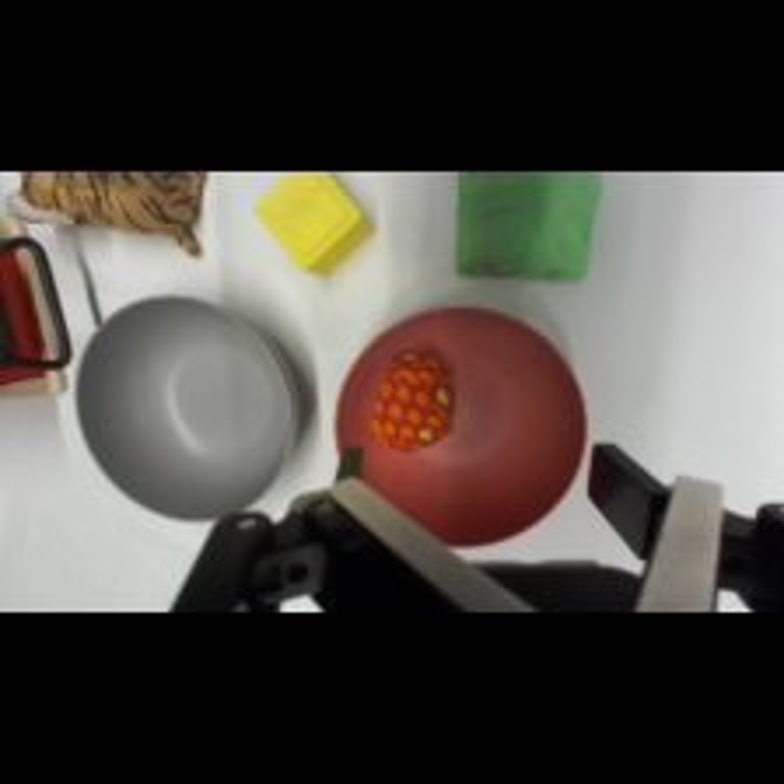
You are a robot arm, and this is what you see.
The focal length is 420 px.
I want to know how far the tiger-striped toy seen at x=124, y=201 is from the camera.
Close to 29.3 cm.

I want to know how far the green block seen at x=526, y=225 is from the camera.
Close to 27.1 cm.

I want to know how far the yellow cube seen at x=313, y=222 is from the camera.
Close to 28.7 cm.

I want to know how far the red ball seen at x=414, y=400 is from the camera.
Close to 30.8 cm.

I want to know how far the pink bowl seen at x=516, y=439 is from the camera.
Close to 33.5 cm.

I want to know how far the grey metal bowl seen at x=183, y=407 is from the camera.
Close to 37.7 cm.

